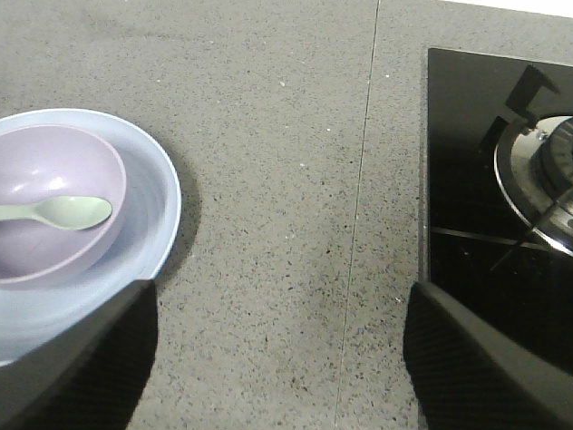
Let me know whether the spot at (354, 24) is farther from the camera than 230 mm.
yes

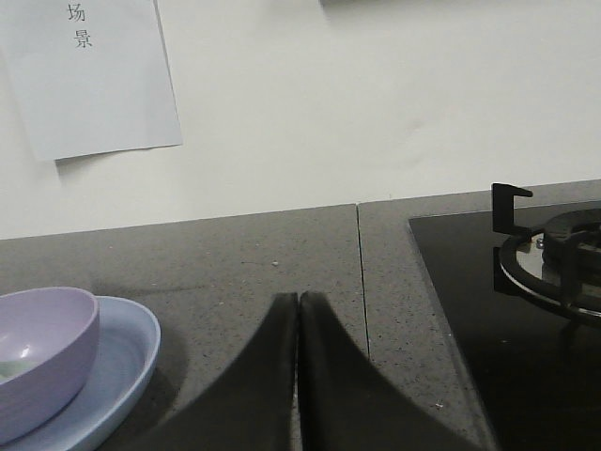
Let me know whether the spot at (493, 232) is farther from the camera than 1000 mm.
no

